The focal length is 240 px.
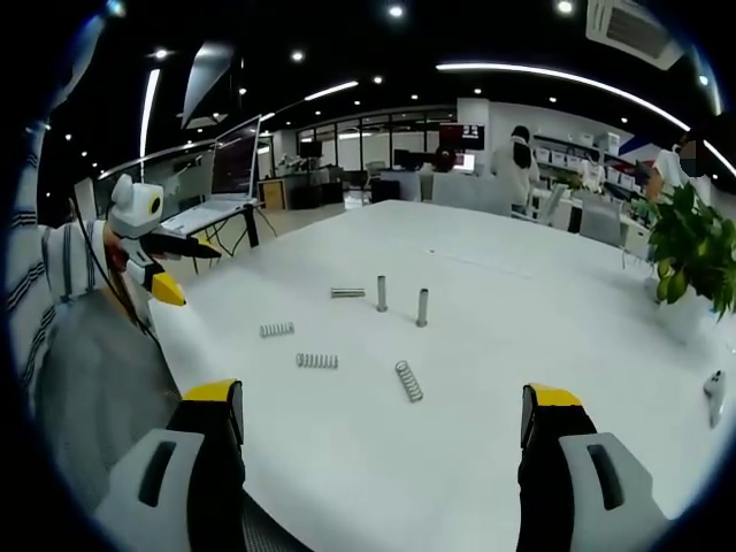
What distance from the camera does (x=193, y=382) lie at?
23.6 cm

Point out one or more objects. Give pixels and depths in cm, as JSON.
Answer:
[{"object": "spring", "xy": [407, 380], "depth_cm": 25.5}]

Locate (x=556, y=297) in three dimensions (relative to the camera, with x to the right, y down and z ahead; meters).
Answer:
(0.358, 0.032, 0.396)

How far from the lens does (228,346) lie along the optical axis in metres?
0.304

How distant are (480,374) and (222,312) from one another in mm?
429

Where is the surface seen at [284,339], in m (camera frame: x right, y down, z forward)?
(-0.134, 0.084, 0.325)

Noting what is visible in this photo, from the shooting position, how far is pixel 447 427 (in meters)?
0.203

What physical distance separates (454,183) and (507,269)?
0.891 metres

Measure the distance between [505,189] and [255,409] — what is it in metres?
1.410

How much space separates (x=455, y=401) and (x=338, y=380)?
13.4 cm

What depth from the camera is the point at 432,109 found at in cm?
487.8

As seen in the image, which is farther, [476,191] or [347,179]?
[347,179]

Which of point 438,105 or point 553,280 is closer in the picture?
point 553,280

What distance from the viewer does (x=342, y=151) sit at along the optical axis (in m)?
5.832

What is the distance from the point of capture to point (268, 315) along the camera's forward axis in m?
0.374

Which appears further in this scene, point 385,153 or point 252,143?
point 385,153

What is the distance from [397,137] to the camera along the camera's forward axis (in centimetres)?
544.5

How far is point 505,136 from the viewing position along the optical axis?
14.033ft
